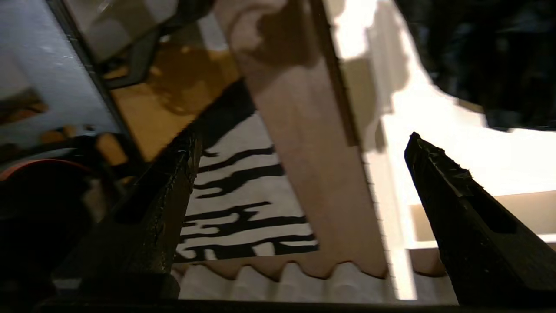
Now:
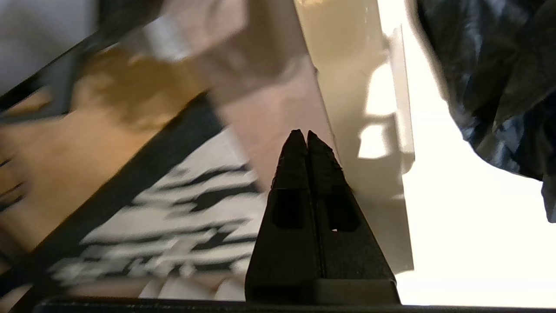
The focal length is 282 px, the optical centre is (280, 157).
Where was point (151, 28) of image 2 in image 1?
[199, 26]
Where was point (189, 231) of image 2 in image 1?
[215, 213]
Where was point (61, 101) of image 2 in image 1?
[140, 71]
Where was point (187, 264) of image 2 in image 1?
[210, 250]
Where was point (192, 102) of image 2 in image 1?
[225, 91]
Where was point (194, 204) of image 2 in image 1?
[220, 189]
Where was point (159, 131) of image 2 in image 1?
[196, 116]
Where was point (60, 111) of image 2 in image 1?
[137, 80]
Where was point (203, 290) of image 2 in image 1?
[222, 278]
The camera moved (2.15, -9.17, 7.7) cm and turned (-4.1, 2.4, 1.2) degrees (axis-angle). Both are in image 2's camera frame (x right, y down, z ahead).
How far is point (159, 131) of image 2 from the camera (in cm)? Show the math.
Match in image 1: (196, 116)
Lens distortion: small
With the camera's turn undone = (196, 116) rotated by (4.1, -2.4, -1.2) degrees = (181, 96)
Parallax in y = 96 − 131 = -35 px
Pixels from centre = 96 − 157 = -61 px
Depth = (focal length × move down − pixels from centre × move ahead) / parallax = (282 × (-9.17) − (-61) × 7.7) / (-35) = (-2585.94 − (-469.7)) / (-35) = -2116.24 / (-35) = 60.5 cm
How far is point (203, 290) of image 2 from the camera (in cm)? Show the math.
Match in image 1: (222, 278)
Lens distortion: small
With the camera's turn undone = (222, 278) rotated by (4.1, -2.4, -1.2) degrees = (214, 257)
Parallax in y = 257 − 290 = -33 px
Pixels from centre = 257 − 157 = 100 px
Depth = (focal length × move down − pixels from centre × move ahead) / parallax = (282 × (-9.17) − 100 × 7.7) / (-33) = (-2585.94 − 770) / (-33) = -3355.94 / (-33) = 101.7 cm
